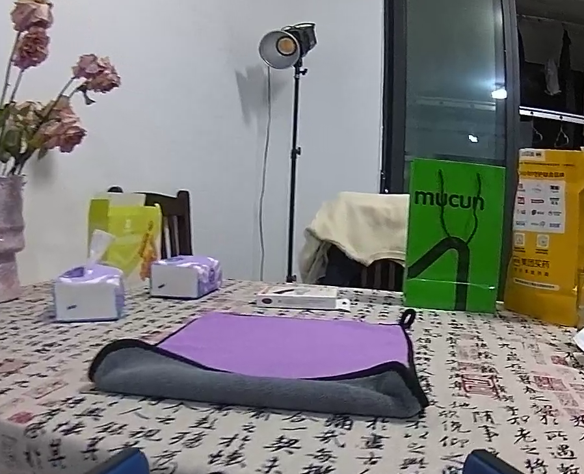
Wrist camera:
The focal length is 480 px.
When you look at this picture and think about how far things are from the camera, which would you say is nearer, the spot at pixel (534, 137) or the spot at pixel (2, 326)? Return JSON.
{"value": "spot at pixel (2, 326)"}
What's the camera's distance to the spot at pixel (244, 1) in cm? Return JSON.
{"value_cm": 209}
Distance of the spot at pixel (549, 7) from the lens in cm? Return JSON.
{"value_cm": 277}
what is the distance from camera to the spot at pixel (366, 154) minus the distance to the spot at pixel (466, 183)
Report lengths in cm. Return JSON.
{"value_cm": 147}
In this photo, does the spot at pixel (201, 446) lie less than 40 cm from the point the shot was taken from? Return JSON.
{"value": true}
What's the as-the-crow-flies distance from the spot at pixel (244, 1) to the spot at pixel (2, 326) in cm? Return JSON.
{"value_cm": 194}
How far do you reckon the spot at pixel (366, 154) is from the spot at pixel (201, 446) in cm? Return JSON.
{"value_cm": 211}
